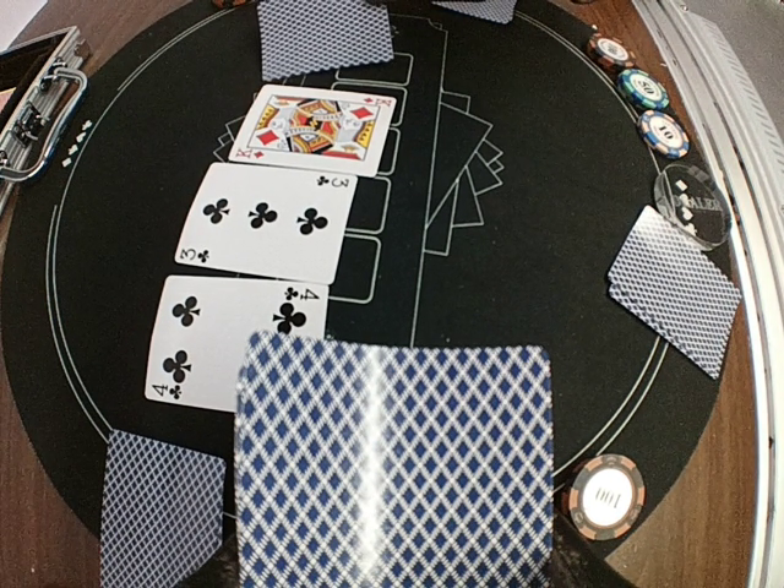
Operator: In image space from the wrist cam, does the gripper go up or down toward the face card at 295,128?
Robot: up
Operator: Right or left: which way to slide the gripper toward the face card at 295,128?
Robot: left
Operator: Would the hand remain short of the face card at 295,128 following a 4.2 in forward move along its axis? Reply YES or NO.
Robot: YES
